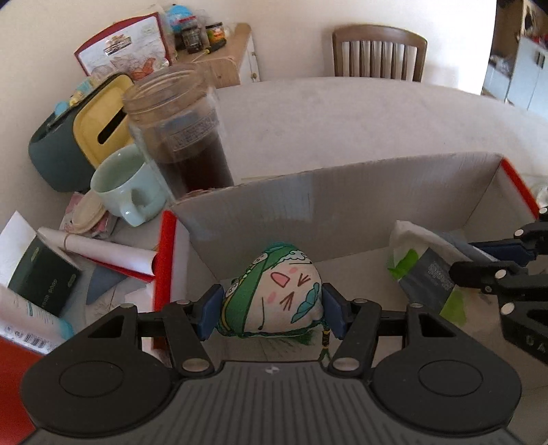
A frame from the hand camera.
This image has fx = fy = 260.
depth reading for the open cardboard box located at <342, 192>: 17.7 cm
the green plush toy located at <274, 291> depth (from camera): 13.5 cm
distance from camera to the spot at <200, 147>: 15.7 cm
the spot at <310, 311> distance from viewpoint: 13.0 cm
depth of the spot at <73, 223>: 28.5 cm
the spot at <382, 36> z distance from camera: 77.8 cm
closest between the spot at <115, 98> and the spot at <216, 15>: the spot at <115, 98>
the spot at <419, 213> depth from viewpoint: 20.8 cm
